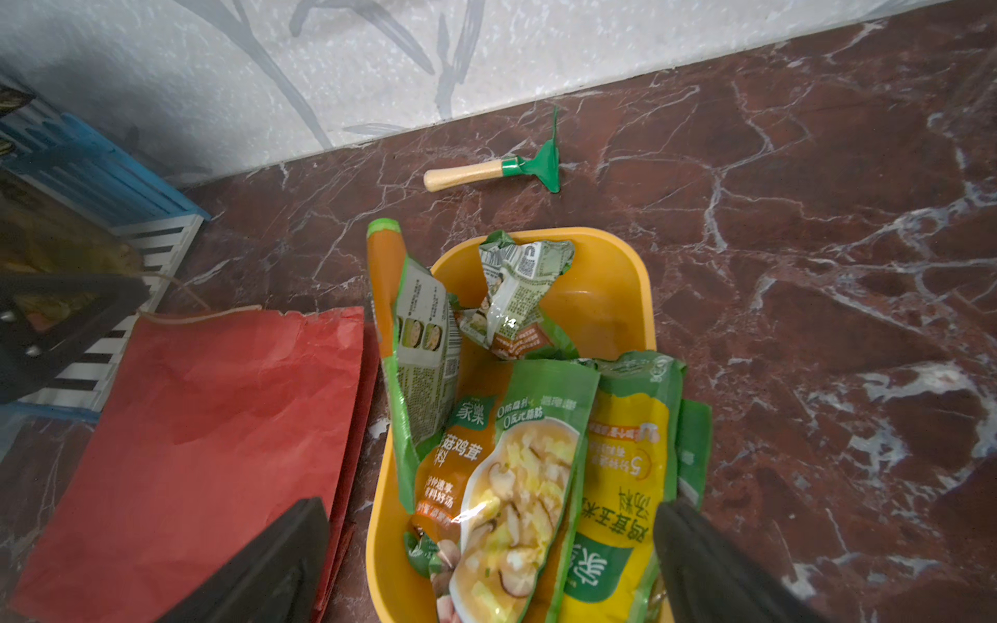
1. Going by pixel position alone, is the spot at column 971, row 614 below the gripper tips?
Yes.
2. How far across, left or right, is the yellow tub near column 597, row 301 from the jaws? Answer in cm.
Right: 8.9 centimeters.
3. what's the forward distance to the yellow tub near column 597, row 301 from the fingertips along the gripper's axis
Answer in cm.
20.2 centimeters.
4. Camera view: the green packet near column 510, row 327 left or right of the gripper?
Right.
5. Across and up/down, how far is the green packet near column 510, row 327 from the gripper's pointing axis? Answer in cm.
Right: 1.4 centimeters; down: 2.2 centimeters.
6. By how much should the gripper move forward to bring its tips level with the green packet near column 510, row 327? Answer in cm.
13.9 centimeters.
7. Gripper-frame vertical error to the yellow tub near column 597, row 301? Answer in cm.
Down: 3.3 centimeters.
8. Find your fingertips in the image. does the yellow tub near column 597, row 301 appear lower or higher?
Higher.
